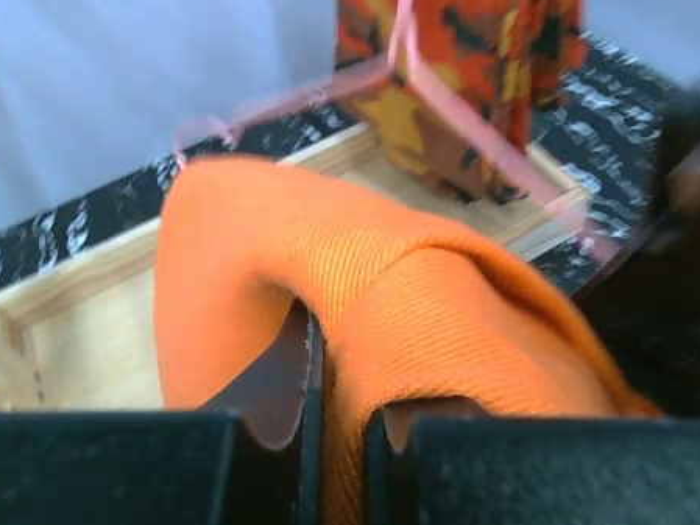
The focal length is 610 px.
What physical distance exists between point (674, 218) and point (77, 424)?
146 millimetres

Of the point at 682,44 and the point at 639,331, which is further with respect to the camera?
the point at 682,44

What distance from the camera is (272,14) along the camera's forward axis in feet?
2.377

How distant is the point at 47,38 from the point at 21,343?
0.315 m

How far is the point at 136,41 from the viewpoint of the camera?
2.196 feet

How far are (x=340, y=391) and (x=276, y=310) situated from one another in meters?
0.064

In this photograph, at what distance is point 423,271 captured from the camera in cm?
11.0

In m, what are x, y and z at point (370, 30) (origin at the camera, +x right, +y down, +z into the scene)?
(0.017, -0.199, 0.511)

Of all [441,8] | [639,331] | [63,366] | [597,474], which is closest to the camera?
[597,474]

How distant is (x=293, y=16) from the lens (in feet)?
2.427

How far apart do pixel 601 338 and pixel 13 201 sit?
72.6cm

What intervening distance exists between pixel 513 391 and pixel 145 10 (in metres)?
0.682

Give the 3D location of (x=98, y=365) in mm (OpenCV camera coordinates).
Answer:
(-242, 99, 593)

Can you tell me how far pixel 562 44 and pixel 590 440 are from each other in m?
0.454

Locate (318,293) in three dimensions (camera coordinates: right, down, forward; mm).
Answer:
(-6, 6, 115)

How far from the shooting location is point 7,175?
0.703 m

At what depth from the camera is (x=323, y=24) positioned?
0.768 m

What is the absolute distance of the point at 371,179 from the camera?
2.280ft

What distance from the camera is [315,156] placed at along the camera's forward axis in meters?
0.676

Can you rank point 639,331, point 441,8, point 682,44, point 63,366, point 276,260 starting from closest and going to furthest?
point 276,260 → point 639,331 → point 441,8 → point 63,366 → point 682,44

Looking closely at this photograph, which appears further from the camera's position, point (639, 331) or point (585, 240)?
point (585, 240)

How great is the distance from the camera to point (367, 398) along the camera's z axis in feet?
0.290

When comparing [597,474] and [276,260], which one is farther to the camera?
[276,260]
